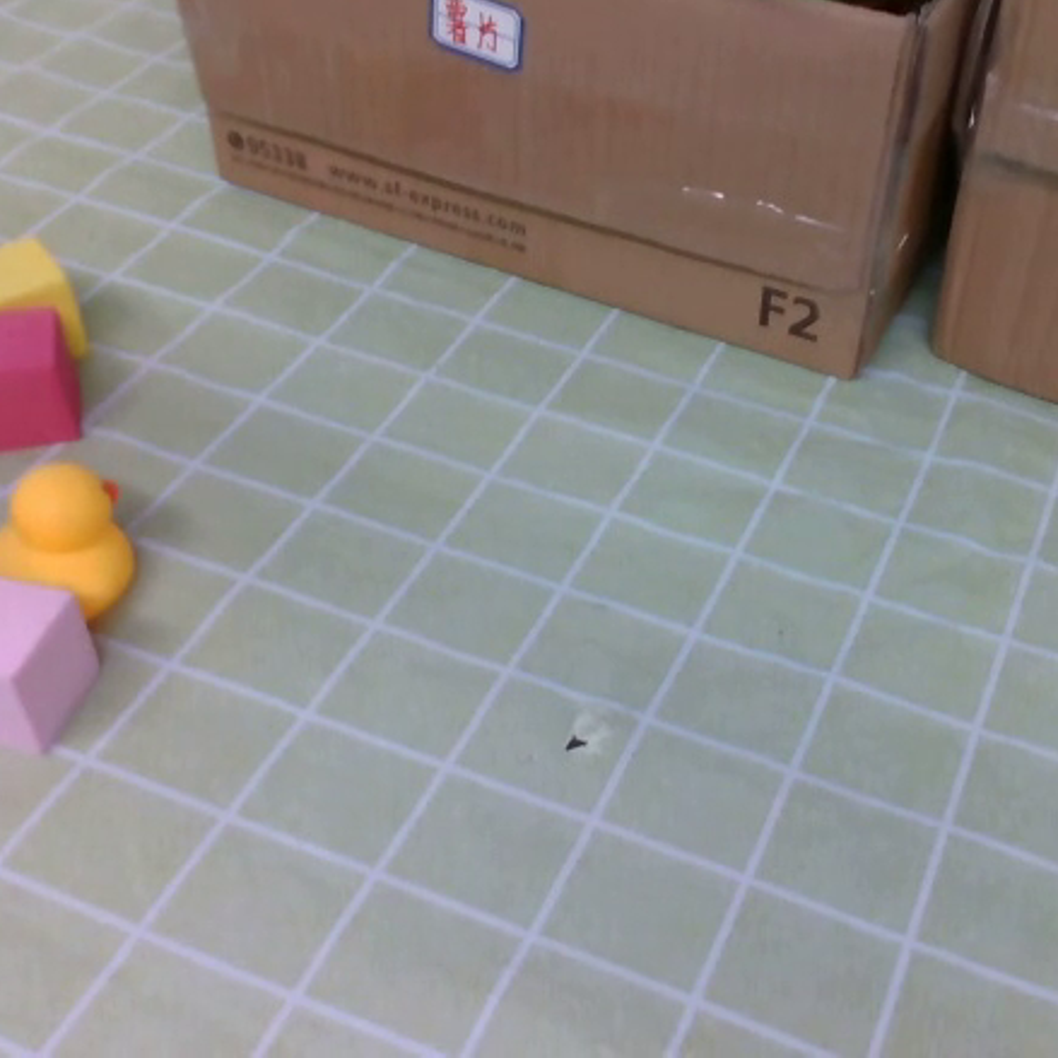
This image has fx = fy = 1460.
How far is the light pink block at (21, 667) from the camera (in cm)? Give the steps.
Actual span ≈ 4.9 cm
Endpoints: (21, 582), (21, 750)
Span in the image = 750 - 582 = 168 px
Distance from the camera = focal length * actual span / span in the image = 1460 * 4.9 / 168 = 42.6 cm
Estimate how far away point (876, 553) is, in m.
0.511
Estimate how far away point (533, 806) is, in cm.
42.7
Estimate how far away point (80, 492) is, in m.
0.453
